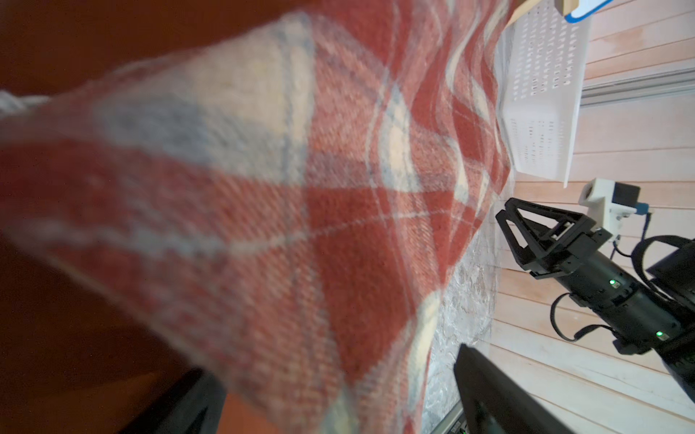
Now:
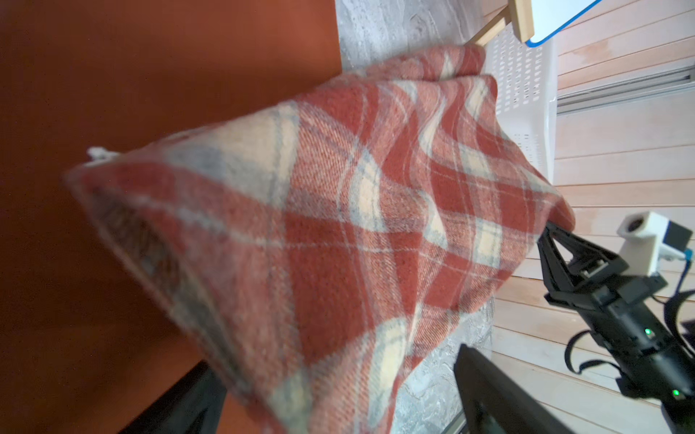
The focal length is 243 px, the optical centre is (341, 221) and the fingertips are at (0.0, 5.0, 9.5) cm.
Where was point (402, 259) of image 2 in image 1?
[438, 224]
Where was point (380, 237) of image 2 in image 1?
[415, 198]
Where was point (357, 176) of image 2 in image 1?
[386, 124]
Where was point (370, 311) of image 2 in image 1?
[411, 293]
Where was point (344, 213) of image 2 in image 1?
[376, 175]
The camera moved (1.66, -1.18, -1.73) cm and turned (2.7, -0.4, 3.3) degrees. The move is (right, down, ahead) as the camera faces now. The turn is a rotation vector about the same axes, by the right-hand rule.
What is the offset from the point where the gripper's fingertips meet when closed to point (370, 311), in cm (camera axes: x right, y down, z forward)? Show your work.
In image 1: (411, 293)
Lens distortion: small
With the camera's turn undone = (411, 293) rotated by (-2.7, 0.4, -3.3) degrees = (418, 302)
Disparity in x = 418 - 370 = 48 px
Pixels from centre = 418 - 341 = 77 px
Depth = (focal length · move right - pixels from centre · move ahead) / disparity = (243 · 1.66 - 77 · (-1.73)) / 48 = (403.38 - (-133.21)) / 48 = 536.59 / 48 = 11.2 cm
Right of the camera ≈ 1.3 cm
Down from the camera ≈ 3.9 cm
From the fingertips = (right, down, depth) - fingertips = (1.3, 3.9, 11.2) - (0.0, 5.0, 9.5) = (1.3, -1.1, 1.7) cm
Between the fingers? no
